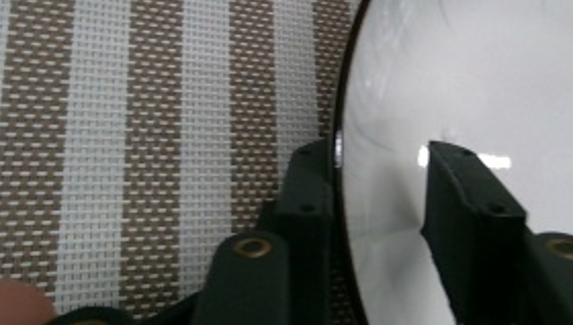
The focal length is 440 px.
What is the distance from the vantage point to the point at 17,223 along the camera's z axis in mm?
92

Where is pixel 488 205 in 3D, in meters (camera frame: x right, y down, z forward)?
(0.032, 0.007, 0.068)

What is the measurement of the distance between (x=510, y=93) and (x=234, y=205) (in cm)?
8.4

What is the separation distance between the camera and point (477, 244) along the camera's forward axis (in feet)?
0.220

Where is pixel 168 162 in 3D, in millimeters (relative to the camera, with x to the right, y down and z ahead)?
(-26, 0, 103)

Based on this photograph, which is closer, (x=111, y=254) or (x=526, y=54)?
(x=111, y=254)

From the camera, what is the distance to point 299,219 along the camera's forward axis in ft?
0.231

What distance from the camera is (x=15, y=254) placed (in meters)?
0.091

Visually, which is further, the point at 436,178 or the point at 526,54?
the point at 526,54

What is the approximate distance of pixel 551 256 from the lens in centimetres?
5.9

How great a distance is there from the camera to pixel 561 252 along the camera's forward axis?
62 mm

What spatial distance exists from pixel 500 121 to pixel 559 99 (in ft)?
0.110

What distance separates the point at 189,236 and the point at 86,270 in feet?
0.067

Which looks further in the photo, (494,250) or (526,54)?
(526,54)

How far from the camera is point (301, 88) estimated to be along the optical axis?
0.115 meters

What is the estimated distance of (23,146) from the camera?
94 mm

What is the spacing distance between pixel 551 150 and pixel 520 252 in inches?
3.01

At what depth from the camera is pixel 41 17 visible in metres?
0.100

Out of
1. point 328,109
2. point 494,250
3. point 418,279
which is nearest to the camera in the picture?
point 494,250

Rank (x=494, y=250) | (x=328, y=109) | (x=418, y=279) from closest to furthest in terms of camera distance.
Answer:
(x=494, y=250), (x=418, y=279), (x=328, y=109)

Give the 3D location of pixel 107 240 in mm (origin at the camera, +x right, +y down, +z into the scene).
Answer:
(-36, 16, 95)

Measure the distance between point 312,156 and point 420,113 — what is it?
0.099 feet

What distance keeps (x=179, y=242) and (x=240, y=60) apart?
4.6cm
